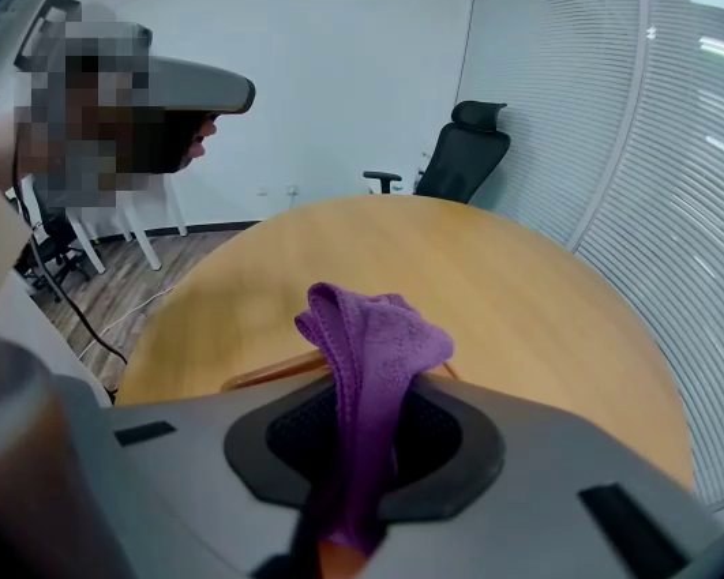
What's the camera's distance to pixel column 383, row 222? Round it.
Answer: 18 inches.
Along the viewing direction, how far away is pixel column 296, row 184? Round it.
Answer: 63 inches.
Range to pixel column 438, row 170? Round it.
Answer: 43 inches.
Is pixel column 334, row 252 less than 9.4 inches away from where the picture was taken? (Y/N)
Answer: N.
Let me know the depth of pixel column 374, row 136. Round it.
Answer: 54 inches.
